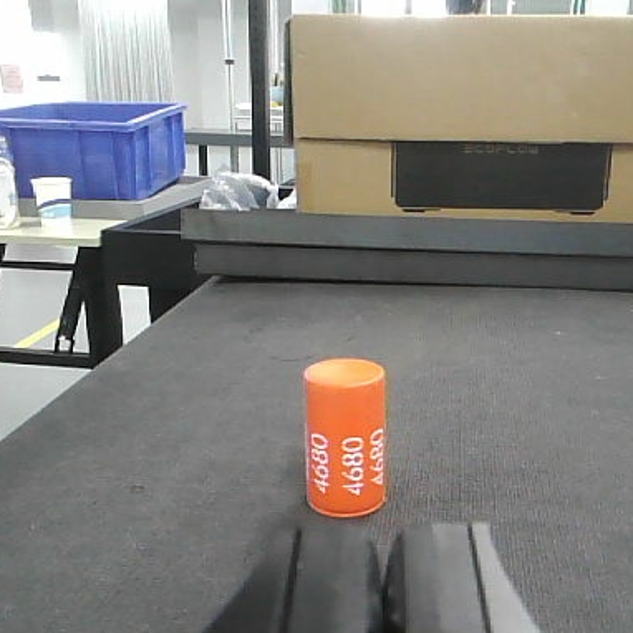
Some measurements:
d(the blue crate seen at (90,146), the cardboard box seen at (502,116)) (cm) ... 96.9
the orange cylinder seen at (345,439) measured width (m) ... 0.043
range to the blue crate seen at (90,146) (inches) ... 62.1
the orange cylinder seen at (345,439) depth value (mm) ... 440
